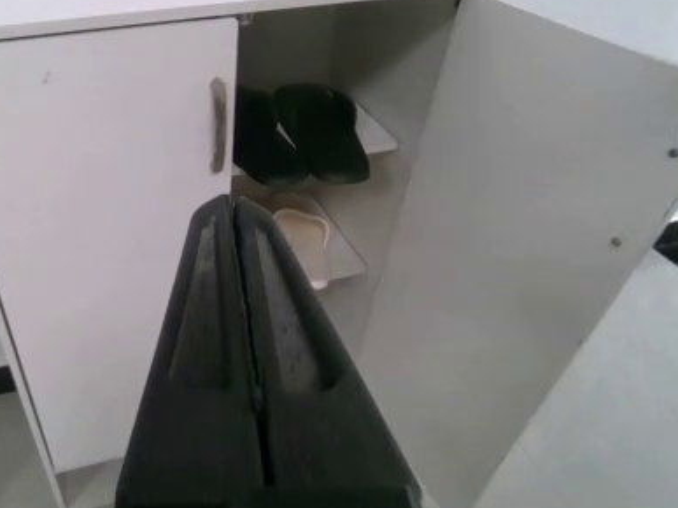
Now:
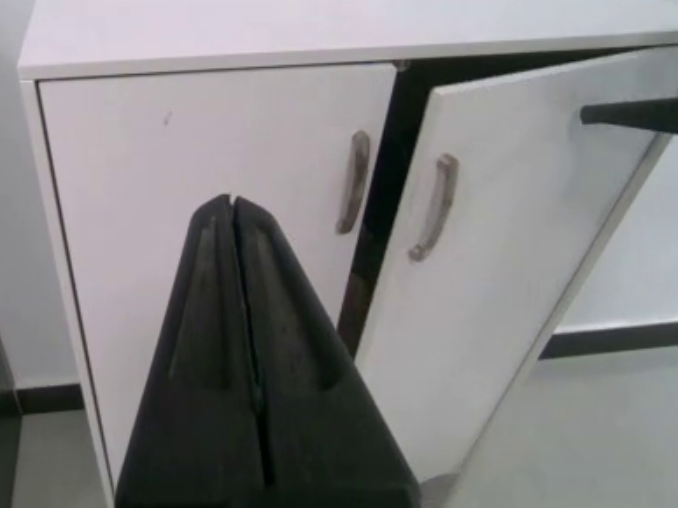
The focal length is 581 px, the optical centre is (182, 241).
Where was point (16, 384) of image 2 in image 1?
out of view
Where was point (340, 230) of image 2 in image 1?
[213, 170]
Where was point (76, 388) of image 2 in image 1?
[5, 370]
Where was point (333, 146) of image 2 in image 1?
[194, 93]
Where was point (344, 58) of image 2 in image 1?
[192, 15]
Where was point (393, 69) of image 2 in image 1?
[235, 22]
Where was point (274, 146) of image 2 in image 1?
[144, 97]
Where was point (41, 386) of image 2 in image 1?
out of view
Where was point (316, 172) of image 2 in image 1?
[185, 119]
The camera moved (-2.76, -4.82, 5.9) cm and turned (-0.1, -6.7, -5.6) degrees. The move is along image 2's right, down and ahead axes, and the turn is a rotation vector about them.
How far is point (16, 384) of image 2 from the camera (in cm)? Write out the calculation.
Match in image 1: out of view, so can't triangulate
Depth by eye ≈ 94.5 cm
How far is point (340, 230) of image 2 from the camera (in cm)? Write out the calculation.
Match in image 1: (213, 170)
Lens distortion: small
Corrected for the turn = (213, 170) rotated by (0.1, 6.7, 5.6) degrees = (289, 175)
Disparity in y = 175 - 230 = -55 px
Pixels from centre = 175 - 241 = -66 px
Depth = (focal length * move down - pixels from centre * move ahead) / disparity = (581 * (-4.82) - (-66) * 5.9) / (-55) = (-2800.42 - (-389.4)) / (-55) = -2411.02 / (-55) = 43.8 cm
